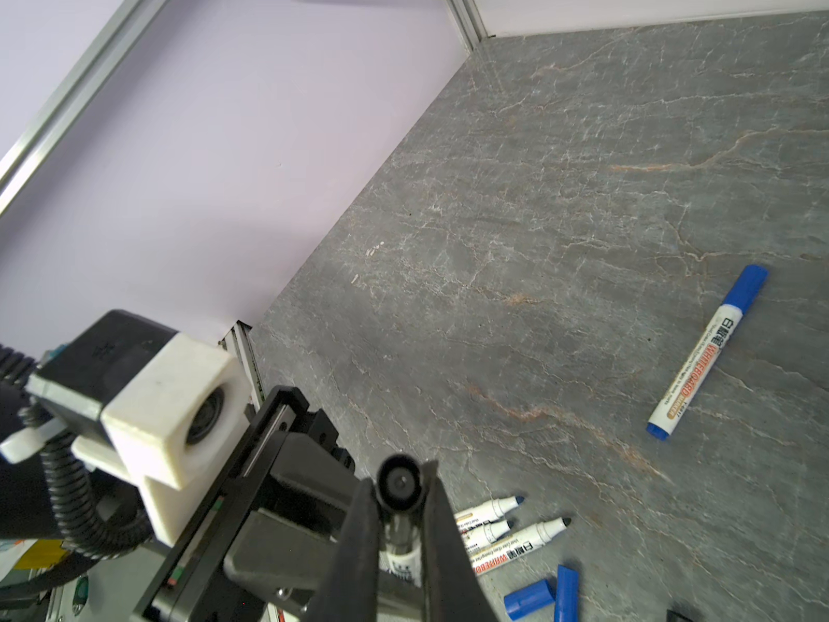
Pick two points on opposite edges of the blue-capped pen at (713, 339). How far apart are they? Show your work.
Actual size ≈ 14.0 cm
Opposite edges: (654, 436), (759, 265)
Size in the image = √((759 - 654)² + (436 - 265)²) = 201 px
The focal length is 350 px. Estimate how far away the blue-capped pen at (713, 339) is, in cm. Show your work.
Depth = focal length × actual size / size in the image = 350 × 14.0 / 201 = 24.4 cm
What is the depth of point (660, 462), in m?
0.244
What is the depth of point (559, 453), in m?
0.283
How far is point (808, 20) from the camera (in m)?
0.321
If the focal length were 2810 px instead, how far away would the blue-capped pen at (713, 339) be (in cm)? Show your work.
Depth = focal length × actual size / size in the image = 2810 × 14.0 / 201 = 195.7 cm
